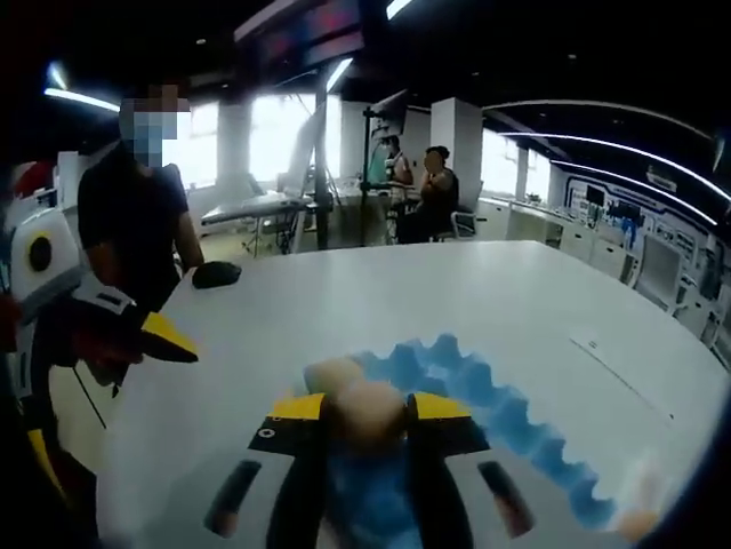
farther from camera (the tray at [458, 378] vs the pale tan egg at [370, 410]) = tray
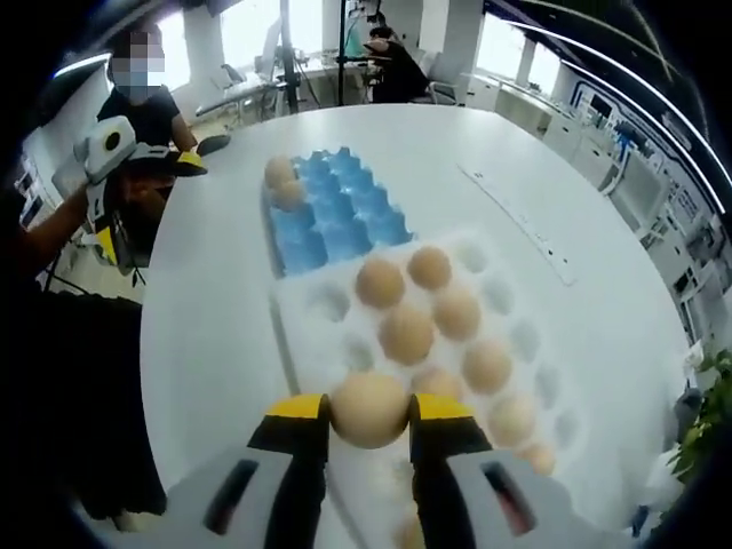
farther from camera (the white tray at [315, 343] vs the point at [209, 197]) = point at [209, 197]
